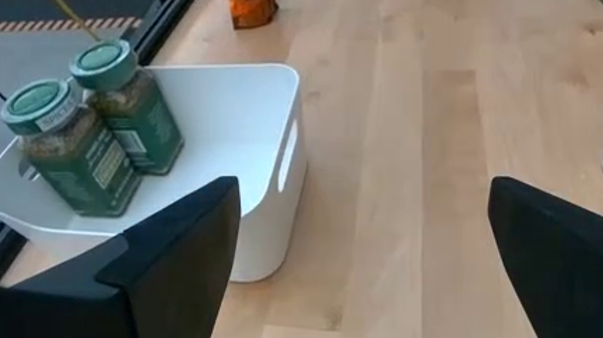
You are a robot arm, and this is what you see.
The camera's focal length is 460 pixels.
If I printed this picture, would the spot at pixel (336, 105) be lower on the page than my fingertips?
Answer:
No
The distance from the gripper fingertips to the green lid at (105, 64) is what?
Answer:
26.5 centimeters
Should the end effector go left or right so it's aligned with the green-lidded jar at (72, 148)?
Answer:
Left
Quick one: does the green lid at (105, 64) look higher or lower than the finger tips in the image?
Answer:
Higher
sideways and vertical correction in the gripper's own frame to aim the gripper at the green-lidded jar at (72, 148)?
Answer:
Left: 17.8 centimeters, then down: 6.2 centimeters
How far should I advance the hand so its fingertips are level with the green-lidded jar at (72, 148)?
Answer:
18.0 centimeters
